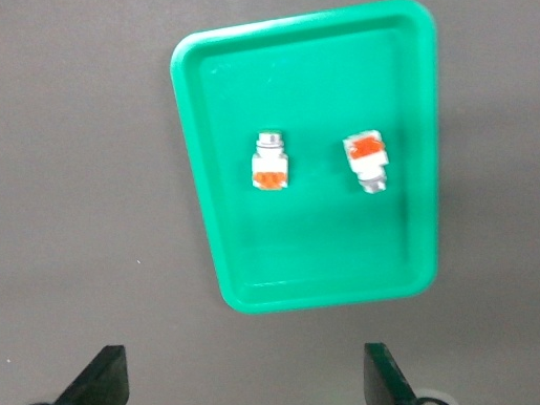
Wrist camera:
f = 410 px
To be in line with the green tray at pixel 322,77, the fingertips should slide 2.5 in to the right.
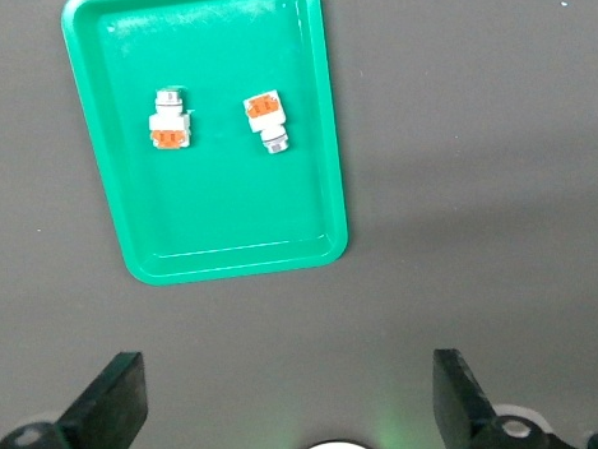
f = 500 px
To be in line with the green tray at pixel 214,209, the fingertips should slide 4.7 in to the left.
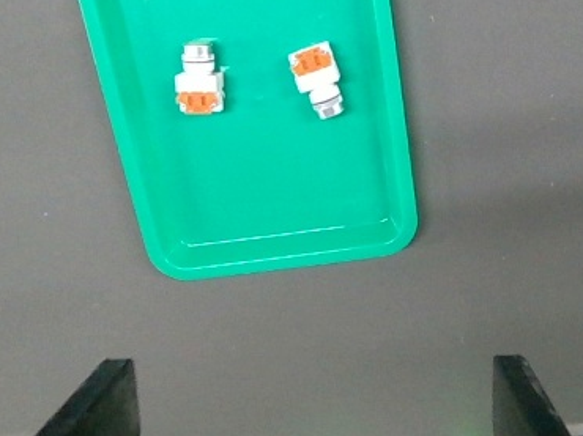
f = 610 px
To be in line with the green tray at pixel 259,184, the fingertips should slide 3.4 in to the left.
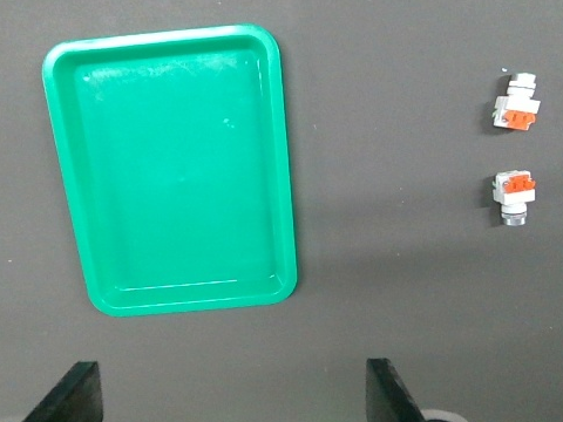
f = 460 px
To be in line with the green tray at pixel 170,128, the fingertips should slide 4.0 in to the left.
